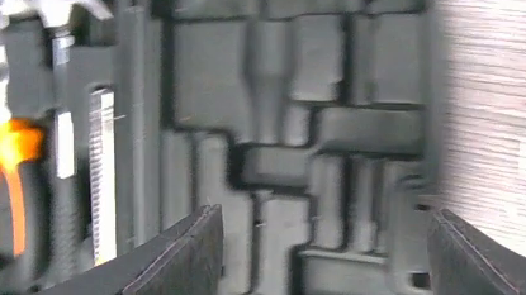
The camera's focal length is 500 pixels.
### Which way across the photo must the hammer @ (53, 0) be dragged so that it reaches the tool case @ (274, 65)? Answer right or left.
right

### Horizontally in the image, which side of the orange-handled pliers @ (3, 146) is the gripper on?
right

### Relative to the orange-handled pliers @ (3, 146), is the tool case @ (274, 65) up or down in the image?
up

